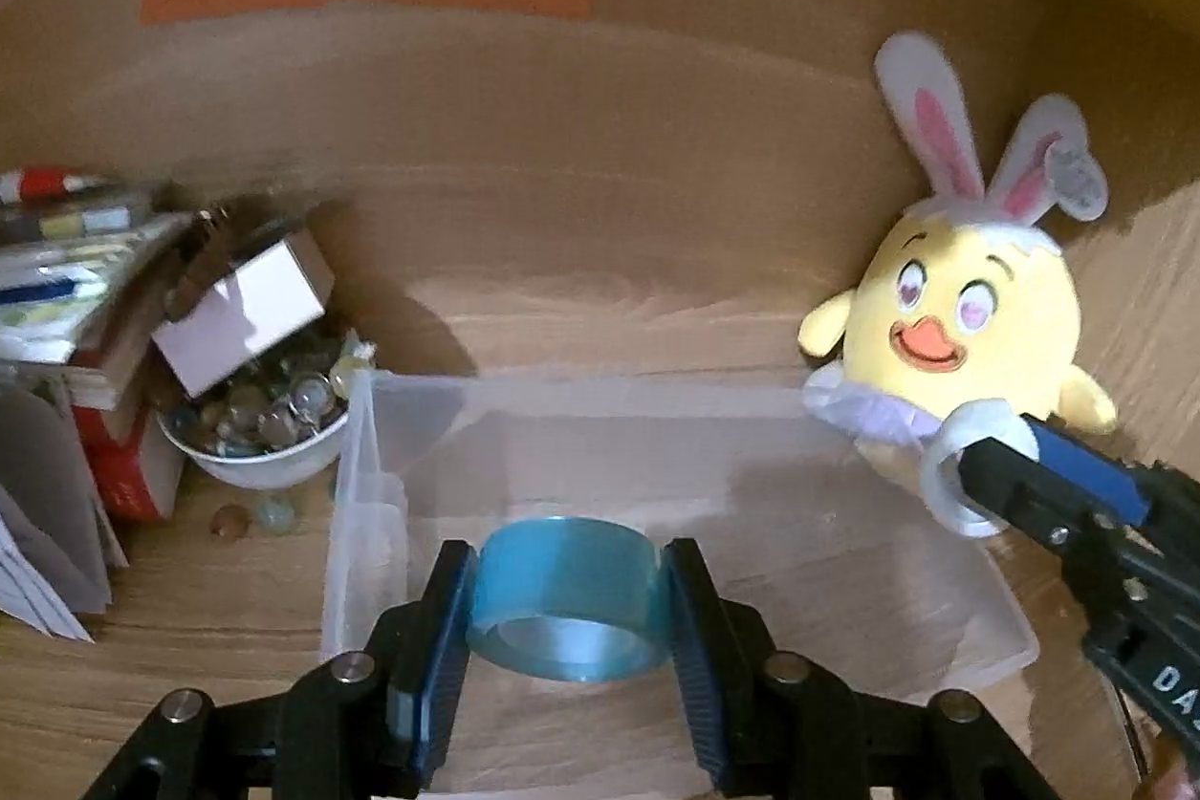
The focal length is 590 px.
Confirm or deny: the blue tape at column 569, row 599 is wider than 8 cm.
A) No B) Yes
=> A)
distance from camera to the blue tape at column 569, row 599?
A) 19.4 cm B) 9.2 cm
=> B)
